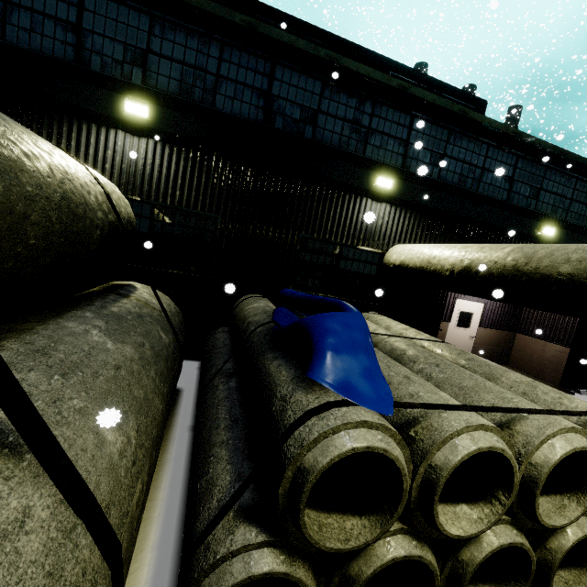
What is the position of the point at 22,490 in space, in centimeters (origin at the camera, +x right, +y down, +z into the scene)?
(-112, 82, 122)

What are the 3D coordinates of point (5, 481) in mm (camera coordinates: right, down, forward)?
(-1175, 768, 1195)

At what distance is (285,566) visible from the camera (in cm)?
200

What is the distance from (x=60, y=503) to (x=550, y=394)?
16.1 ft

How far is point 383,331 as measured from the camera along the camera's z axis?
560 cm

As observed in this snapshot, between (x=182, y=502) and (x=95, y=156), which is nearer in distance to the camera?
(x=182, y=502)

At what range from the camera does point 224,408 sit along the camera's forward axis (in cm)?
368

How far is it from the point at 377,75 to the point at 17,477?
362 inches

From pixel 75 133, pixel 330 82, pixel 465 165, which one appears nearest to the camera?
pixel 75 133

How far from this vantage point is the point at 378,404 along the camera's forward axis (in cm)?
231

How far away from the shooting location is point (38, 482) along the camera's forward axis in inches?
50.8

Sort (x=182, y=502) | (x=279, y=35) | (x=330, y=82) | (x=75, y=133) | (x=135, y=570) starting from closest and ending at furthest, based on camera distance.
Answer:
(x=135, y=570), (x=182, y=502), (x=75, y=133), (x=279, y=35), (x=330, y=82)

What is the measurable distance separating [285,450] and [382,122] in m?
8.36

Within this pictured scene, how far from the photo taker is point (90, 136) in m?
6.05

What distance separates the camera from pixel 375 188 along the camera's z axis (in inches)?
309

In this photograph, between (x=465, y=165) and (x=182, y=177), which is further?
(x=465, y=165)

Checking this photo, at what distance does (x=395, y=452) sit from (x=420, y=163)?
8.30 meters

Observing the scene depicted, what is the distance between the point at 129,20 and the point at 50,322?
22.8 feet

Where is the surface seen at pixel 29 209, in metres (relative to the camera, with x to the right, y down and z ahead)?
(-1.91, -0.61, 2.12)

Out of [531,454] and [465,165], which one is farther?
[465,165]

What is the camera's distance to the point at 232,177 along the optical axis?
689cm

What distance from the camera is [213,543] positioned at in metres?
2.08

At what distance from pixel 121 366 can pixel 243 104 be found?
21.8 ft
